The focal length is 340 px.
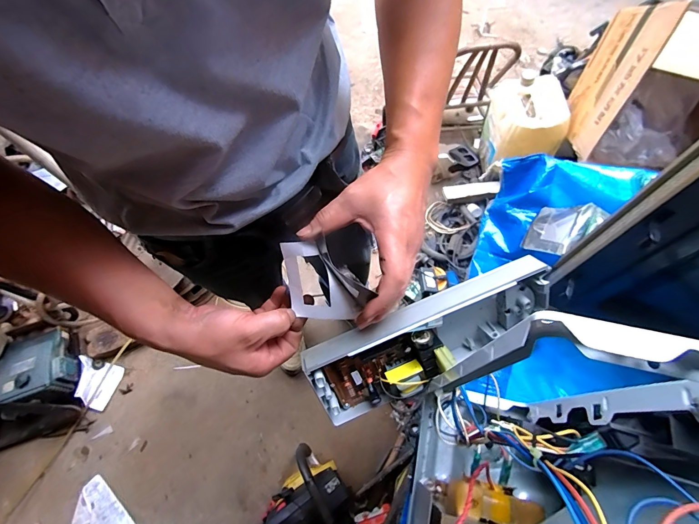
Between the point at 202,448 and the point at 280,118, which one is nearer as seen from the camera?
the point at 280,118

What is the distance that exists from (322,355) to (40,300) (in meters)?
1.208

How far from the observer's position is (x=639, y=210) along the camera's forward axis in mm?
255

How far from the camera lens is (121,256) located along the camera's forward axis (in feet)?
1.062

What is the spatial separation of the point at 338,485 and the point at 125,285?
2.820ft

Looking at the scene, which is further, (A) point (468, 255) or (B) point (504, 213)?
(A) point (468, 255)

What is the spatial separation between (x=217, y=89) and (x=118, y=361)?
4.191 feet

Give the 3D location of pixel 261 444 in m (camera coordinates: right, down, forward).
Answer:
(-0.290, 0.597, 1.106)

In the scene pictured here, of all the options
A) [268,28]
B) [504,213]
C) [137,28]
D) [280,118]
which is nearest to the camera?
[137,28]

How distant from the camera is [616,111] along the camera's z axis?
2.995ft

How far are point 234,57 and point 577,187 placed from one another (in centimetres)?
40.5

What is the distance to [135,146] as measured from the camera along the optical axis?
23.9 centimetres

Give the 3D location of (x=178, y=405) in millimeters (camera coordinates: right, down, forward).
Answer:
(-585, 493, 1157)

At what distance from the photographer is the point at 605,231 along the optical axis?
11.39 inches

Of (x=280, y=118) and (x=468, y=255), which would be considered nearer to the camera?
(x=280, y=118)

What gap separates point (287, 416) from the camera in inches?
44.50

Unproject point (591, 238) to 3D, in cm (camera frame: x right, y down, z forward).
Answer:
(22.6, -2.2, 31.6)

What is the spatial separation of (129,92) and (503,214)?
16.41 inches

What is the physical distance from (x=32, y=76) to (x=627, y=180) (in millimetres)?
551

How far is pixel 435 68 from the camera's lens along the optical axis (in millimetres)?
316

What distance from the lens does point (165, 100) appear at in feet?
0.765

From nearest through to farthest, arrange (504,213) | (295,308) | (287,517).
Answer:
(295,308) → (504,213) → (287,517)

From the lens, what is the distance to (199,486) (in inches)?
42.02
